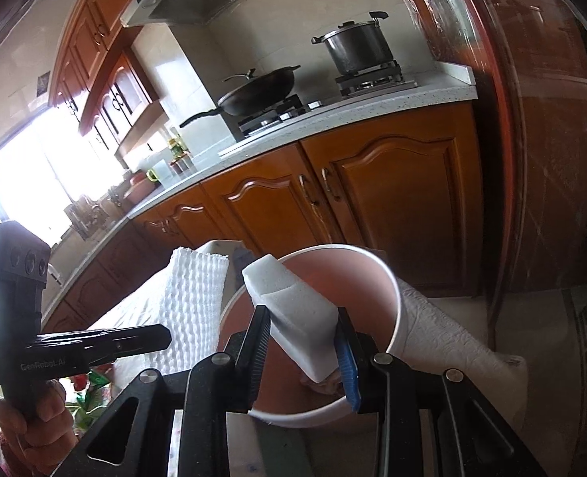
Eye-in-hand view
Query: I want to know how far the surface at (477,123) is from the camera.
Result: Roughly 0.411 metres.
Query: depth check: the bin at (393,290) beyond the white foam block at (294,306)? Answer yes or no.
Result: yes
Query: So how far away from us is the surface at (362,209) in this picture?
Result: 0.681 metres, roughly.
